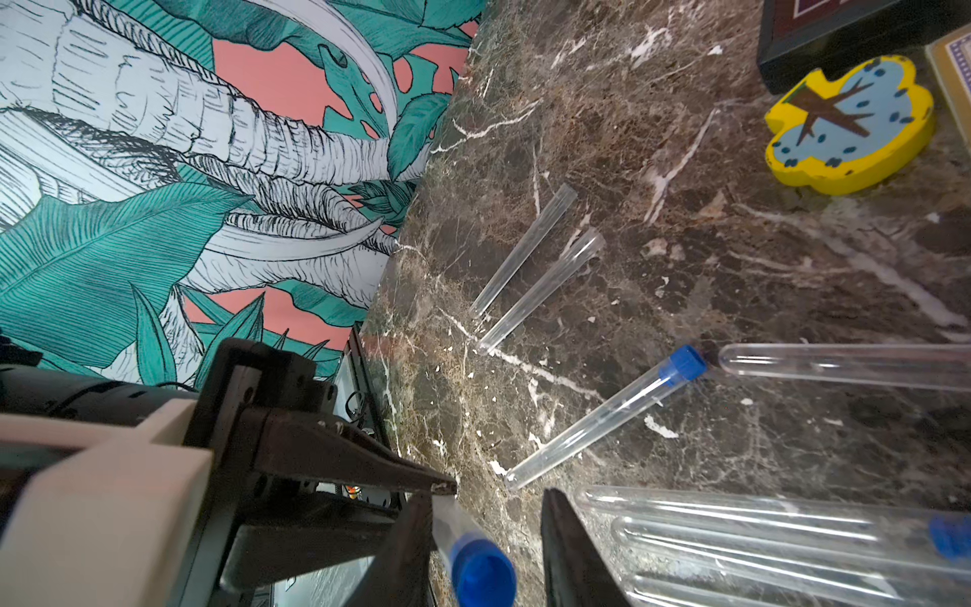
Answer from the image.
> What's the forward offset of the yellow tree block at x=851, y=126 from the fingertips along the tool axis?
0.099 meters
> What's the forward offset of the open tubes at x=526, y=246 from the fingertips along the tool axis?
0.246 meters
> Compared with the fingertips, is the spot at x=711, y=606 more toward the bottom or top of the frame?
bottom
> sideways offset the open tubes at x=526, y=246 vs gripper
0.039 meters right
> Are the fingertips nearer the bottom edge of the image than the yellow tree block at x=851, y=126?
yes
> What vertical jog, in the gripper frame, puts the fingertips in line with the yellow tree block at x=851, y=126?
0.089 meters up
